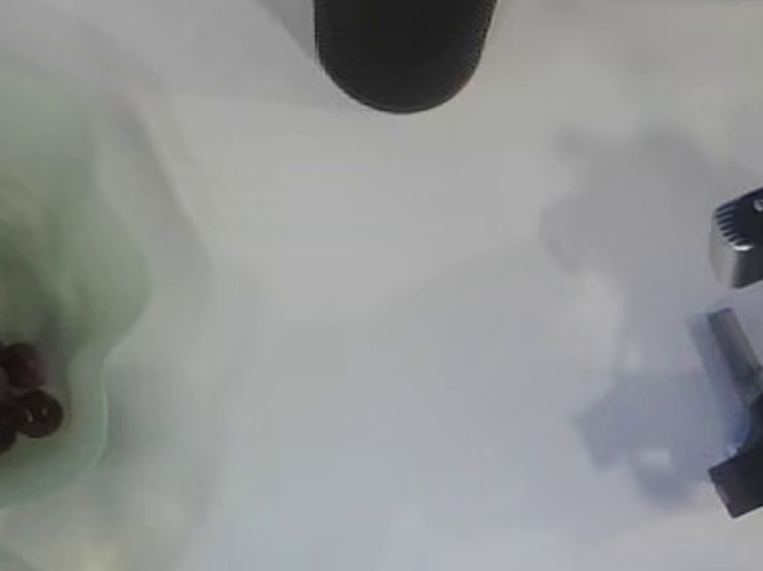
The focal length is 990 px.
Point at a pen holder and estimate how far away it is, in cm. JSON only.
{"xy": [408, 29], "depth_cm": 39.9}
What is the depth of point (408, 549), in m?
0.434
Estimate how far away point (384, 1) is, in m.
0.383
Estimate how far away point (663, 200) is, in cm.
47.2
